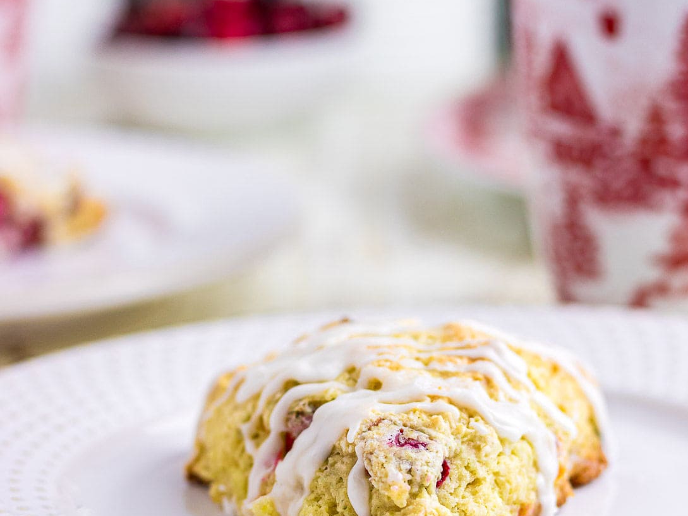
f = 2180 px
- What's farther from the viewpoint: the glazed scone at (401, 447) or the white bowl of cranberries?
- the white bowl of cranberries
